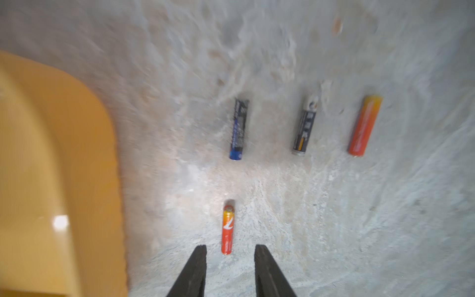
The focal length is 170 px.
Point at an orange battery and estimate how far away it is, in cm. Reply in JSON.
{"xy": [227, 229], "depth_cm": 15.1}
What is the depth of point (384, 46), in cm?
12.1
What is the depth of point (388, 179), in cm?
15.2
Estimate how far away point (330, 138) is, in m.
0.140
